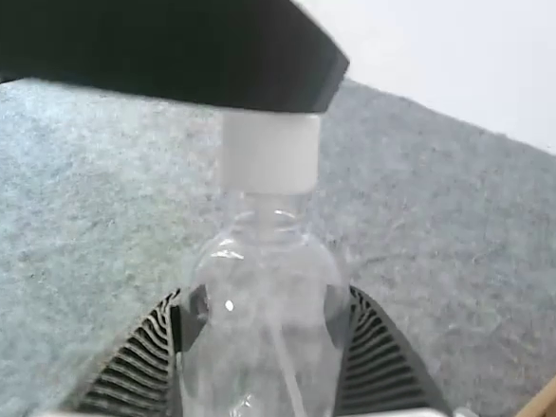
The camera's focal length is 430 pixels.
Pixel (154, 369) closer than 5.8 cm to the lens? no
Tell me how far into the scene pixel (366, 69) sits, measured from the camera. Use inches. ~19.4 in
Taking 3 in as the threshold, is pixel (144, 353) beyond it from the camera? yes
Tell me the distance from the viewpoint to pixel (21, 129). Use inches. ~16.2 in
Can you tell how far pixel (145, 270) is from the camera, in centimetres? ~28.5 cm
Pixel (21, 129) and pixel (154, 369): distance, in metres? ~0.403 m
